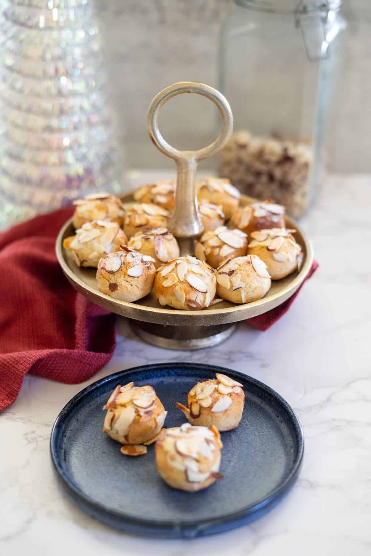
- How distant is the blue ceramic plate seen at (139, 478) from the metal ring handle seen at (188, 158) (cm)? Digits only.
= 25.3
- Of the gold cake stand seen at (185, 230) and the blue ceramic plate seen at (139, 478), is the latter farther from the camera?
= Nope.
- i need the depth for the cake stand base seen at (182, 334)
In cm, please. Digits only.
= 71.6
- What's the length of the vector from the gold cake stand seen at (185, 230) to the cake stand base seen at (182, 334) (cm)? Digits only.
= 8.6
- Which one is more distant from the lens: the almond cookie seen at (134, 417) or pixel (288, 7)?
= pixel (288, 7)
